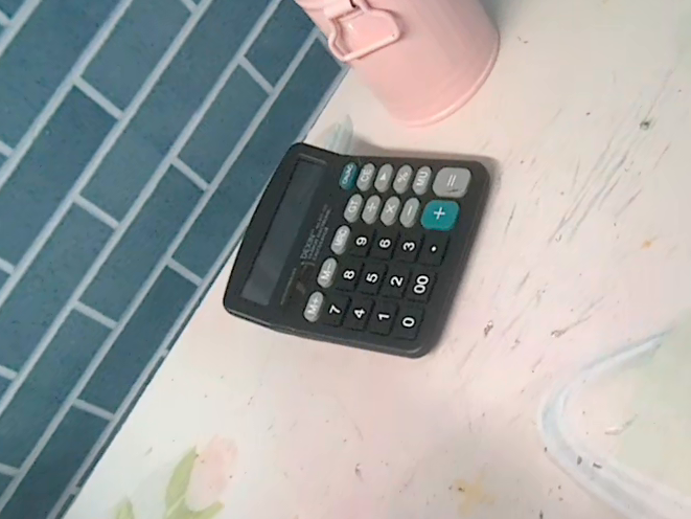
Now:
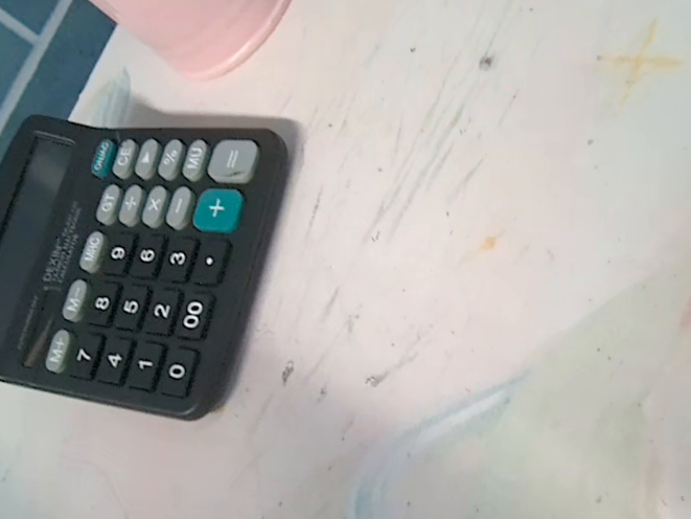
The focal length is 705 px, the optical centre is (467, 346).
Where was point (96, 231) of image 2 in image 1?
[344, 225]
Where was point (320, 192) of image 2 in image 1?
[514, 207]
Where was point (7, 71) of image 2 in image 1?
[249, 112]
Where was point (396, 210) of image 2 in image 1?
[574, 221]
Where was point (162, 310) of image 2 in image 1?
[396, 281]
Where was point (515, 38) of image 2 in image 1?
[667, 109]
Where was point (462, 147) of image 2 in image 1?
[625, 180]
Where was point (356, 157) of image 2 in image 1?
[542, 184]
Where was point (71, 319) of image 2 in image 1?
[324, 285]
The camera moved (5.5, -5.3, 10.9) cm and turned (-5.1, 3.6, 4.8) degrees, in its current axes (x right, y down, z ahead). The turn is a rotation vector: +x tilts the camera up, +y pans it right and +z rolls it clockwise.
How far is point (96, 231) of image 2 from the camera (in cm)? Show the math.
Match in image 1: (344, 225)
Lens distortion: small, but non-square pixels can throw off triangulation
Estimated depth ≈ 31.4 cm
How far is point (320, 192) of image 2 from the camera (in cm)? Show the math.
Match in image 1: (514, 207)
Lens distortion: small, but non-square pixels can throw off triangulation
Estimated depth ≈ 29.4 cm
